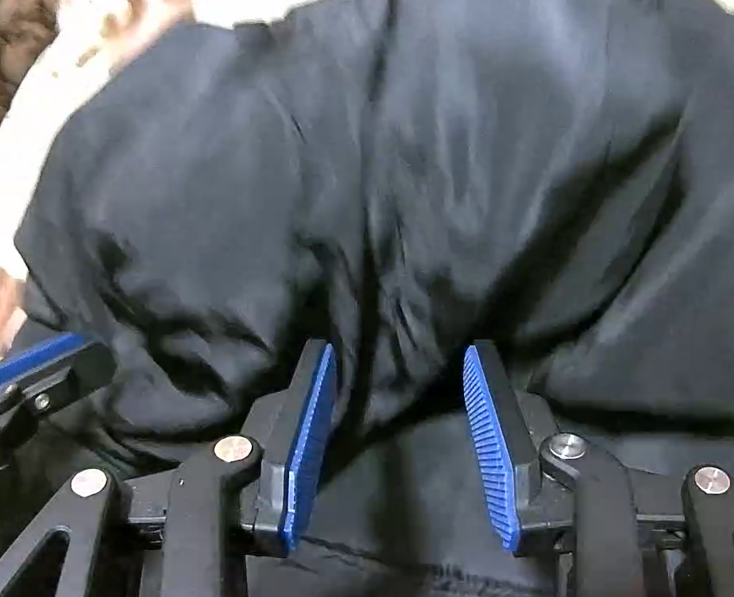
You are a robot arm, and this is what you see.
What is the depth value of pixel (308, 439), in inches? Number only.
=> 3.4
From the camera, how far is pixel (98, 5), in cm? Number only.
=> 49.8
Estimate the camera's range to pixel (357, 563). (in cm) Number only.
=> 14.5
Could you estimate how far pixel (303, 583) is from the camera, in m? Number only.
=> 0.147
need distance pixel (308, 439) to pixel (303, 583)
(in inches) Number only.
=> 3.7
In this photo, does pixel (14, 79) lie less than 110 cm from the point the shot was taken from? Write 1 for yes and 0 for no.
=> 1
